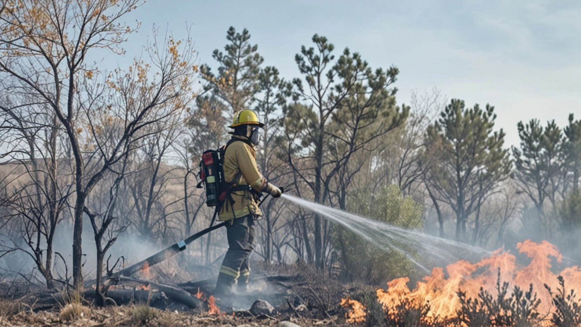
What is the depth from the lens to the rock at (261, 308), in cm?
670.7
